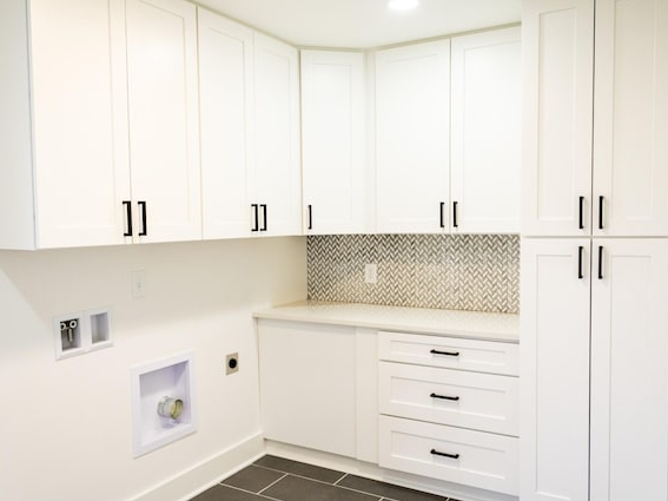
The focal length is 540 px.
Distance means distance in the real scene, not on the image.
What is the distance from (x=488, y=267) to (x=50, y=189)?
7.57ft

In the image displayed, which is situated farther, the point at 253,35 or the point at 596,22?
the point at 253,35

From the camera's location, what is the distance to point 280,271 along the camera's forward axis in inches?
140

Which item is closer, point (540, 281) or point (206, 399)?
point (540, 281)

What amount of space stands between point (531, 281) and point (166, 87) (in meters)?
1.79

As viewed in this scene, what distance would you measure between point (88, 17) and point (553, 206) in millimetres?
1984

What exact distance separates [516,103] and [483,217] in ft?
1.97

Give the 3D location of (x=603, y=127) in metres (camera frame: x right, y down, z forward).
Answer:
(1.11, -0.51, 2.24)

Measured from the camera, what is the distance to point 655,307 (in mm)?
2183

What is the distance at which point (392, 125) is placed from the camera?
121 inches

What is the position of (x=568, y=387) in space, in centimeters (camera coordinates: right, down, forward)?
(101, 59, 235)

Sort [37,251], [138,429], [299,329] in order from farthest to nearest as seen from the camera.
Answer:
[299,329]
[138,429]
[37,251]

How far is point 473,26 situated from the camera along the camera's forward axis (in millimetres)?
2778

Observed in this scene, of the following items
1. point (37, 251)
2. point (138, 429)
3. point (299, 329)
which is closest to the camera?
point (37, 251)

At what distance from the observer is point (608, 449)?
2.28 m

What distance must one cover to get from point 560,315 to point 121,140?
6.41 feet

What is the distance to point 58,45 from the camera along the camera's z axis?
1865 millimetres

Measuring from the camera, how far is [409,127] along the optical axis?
3.04m

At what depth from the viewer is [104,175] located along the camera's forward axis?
6.69ft

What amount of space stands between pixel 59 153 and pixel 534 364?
2.10 metres

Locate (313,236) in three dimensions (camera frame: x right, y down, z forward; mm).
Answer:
(-141, -99, 3812)

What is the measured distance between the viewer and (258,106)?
2.85 meters
